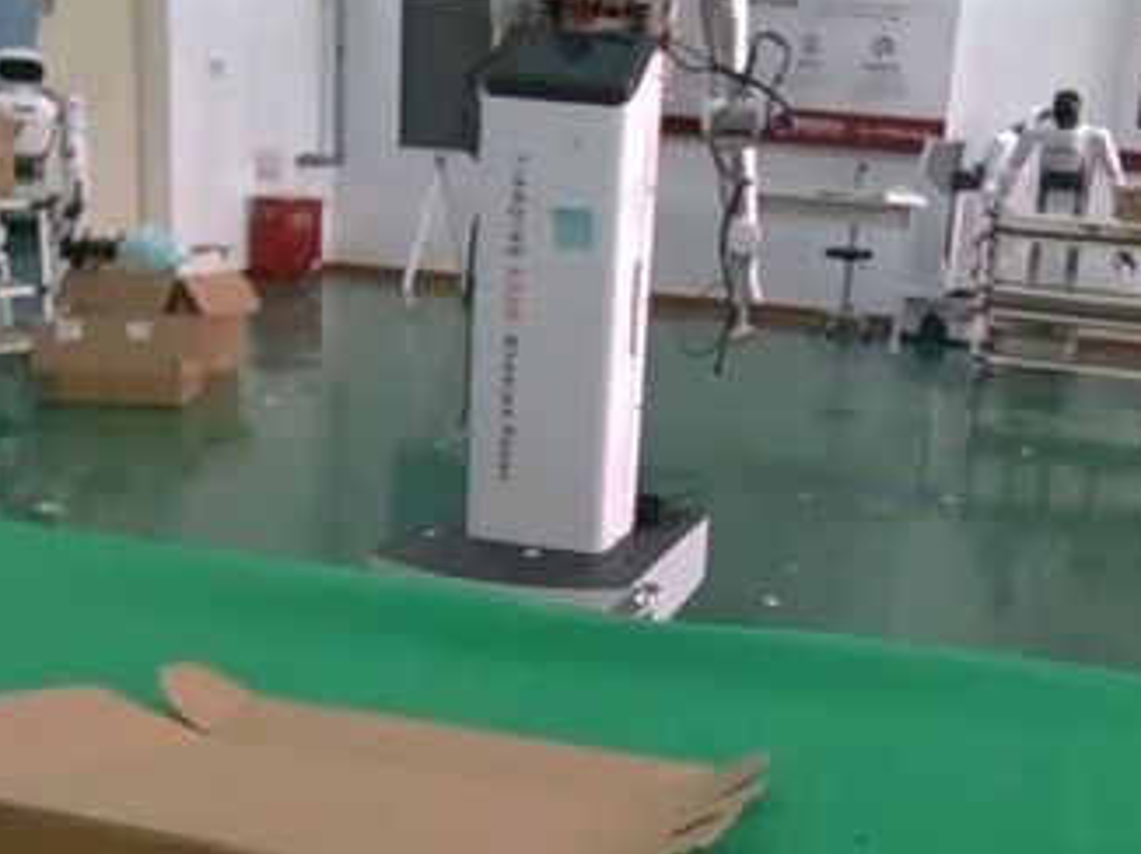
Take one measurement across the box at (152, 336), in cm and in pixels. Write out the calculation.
Real size ≈ 72.4 cm
Opposite edges: (36, 336), (243, 336)
Size in the image = 243 - 36 = 207 px
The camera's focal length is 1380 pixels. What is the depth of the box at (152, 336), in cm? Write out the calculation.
Depth = focal length * real size / size in the image = 1380 * 72.4 / 207 = 482.7 cm
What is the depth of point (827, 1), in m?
6.498
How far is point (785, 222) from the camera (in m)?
6.742
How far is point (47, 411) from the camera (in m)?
4.591
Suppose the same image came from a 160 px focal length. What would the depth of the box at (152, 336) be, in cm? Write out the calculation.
Depth = focal length * real size / size in the image = 160 * 72.4 / 207 = 56.0 cm
